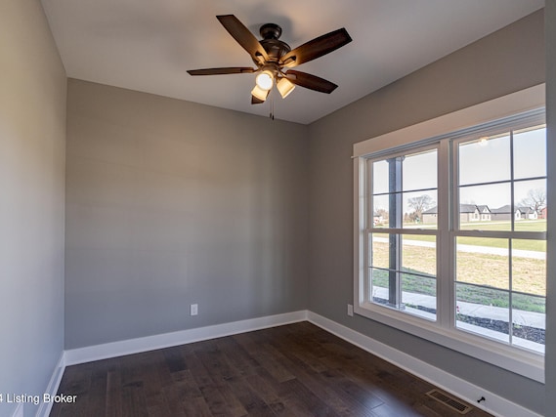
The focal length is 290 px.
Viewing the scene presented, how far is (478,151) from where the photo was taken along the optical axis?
225cm

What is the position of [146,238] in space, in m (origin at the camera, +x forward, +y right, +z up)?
(3.03, -1.37, -0.31)

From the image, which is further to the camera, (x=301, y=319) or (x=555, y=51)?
(x=301, y=319)

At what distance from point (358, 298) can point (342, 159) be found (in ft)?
5.22

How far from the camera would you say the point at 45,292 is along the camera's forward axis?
2026 millimetres

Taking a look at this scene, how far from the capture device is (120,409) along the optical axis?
2.07 m

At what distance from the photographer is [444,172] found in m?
2.42

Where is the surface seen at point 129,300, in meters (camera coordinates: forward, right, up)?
(2.94, -1.49, -0.92)

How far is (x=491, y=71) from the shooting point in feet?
6.79

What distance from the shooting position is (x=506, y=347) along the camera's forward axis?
2.00 metres

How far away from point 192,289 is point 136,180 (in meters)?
1.31

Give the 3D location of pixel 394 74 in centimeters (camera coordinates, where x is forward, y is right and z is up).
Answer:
(265, 106, 122)

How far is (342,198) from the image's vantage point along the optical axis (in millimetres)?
3453

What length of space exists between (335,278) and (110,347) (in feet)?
8.10

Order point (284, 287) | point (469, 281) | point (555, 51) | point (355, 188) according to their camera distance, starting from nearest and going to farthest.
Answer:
point (555, 51) → point (469, 281) → point (355, 188) → point (284, 287)

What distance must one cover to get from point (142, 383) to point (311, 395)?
1.38 metres

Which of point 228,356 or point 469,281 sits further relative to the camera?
point 228,356

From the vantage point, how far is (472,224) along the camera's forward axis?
227cm

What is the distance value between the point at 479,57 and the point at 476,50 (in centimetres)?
6

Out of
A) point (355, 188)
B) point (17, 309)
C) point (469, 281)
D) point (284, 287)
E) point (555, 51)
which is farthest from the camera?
point (284, 287)

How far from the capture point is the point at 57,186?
2.40 metres

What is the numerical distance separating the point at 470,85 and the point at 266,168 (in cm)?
228

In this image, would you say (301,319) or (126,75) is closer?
(126,75)
